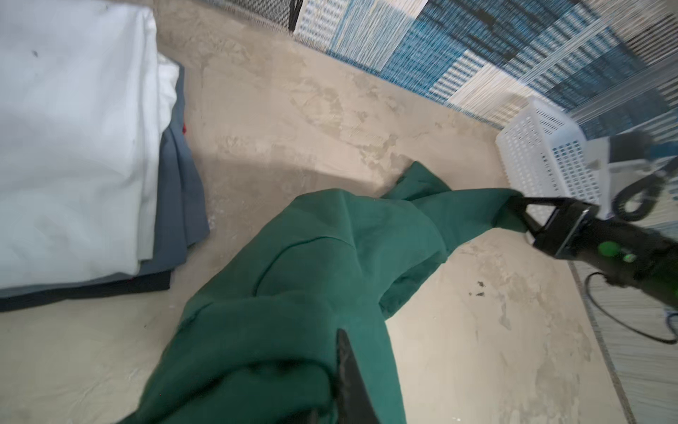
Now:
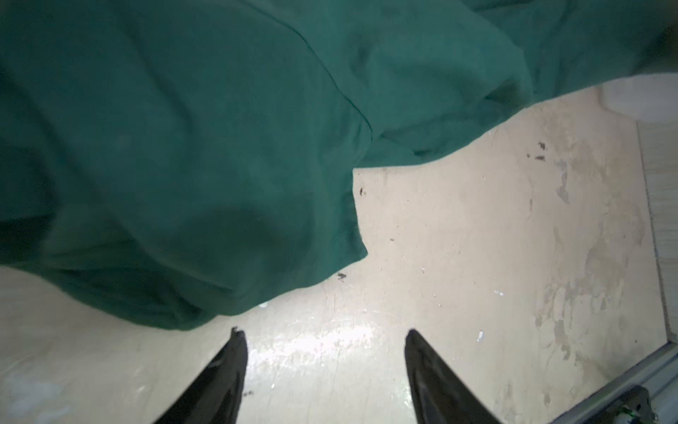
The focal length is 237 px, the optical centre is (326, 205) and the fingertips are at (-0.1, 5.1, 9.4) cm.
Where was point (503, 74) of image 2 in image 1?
[435, 248]
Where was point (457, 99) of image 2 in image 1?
[407, 267]
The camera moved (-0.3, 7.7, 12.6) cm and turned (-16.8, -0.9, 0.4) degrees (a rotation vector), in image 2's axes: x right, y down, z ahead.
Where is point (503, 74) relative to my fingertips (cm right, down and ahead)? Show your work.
Match in image 1: (435, 248)
Lens distortion: small, but non-square pixels can throw off triangulation
Estimated depth ≈ 20.0 cm
Right of the camera ≈ 15.0 cm
Down from the camera ≈ -10.3 cm
Offset = (right, down, depth) - fingertips = (15.0, -10.3, 20.0) - (-0.1, 5.1, 9.4) = (15.1, -15.4, 10.6) cm
Would closing now pinch that exact spot? no
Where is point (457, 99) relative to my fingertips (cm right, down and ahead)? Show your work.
Match in image 1: (407, 267)
Lens distortion: small, but non-square pixels can throw off triangulation
Estimated depth ≈ 19.9 cm
Right of the camera ≈ 11.0 cm
Down from the camera ≈ -8.3 cm
Offset = (right, down, depth) - fingertips = (11.0, -8.3, 19.9) - (-0.1, 5.1, 9.4) = (11.1, -13.4, 10.5) cm
Would closing now pinch that exact spot? no
